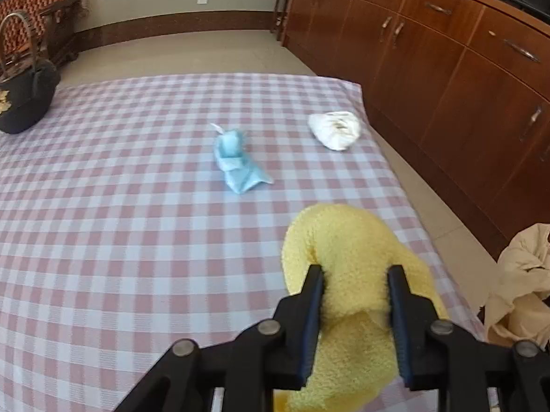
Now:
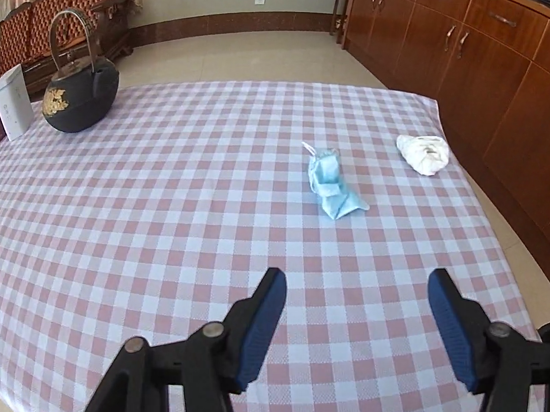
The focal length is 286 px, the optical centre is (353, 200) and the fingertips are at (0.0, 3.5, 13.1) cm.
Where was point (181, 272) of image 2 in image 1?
[99, 250]
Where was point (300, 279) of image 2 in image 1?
[202, 251]
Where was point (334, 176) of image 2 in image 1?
[236, 150]
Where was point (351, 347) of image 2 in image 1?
[250, 316]
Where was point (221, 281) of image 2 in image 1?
[132, 256]
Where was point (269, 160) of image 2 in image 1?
[184, 144]
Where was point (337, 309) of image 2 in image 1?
[237, 278]
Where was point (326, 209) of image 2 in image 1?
[231, 184]
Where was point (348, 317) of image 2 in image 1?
[248, 286]
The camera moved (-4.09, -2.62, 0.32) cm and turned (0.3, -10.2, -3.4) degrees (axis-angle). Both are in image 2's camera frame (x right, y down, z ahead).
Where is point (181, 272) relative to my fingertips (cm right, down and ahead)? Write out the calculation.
Same point in image 1: (99, 250)
Lens distortion: large, but it has little effect on this depth
Corrected for the turn = (99, 250) rotated by (-0.3, 10.2, 3.4) degrees = (176, 233)
Disparity in y = 233 - 272 = -39 px
Pixels from centre = 233 - 200 = 33 px
Depth = (focal length × move down - pixels from centre × move ahead) / disparity = (286 × (-2.62) - 33 × 0.32) / (-39) = (-749.32 - 10.56) / (-39) = -759.88 / (-39) = 19.5 cm
Right of the camera ≈ -13.8 cm
Down from the camera ≈ 5.8 cm
From the fingertips = (right, down, depth) - fingertips = (-13.8, 5.8, 19.5) - (0.0, 3.5, 13.1) = (-13.8, 2.3, 6.4) cm
Between the fingers? no
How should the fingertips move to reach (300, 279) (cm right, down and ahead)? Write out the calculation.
Same point in image 1: (202, 251)
Lens distortion: too large to triangulate
Estimated depth ≈ 21.1 cm
Right of the camera ≈ -4.1 cm
Down from the camera ≈ 6.1 cm
From the fingertips = (right, down, depth) - fingertips = (-4.1, 6.1, 21.1) - (0.0, 3.5, 13.1) = (-4.1, 2.6, 8.0) cm
Between the fingers? no
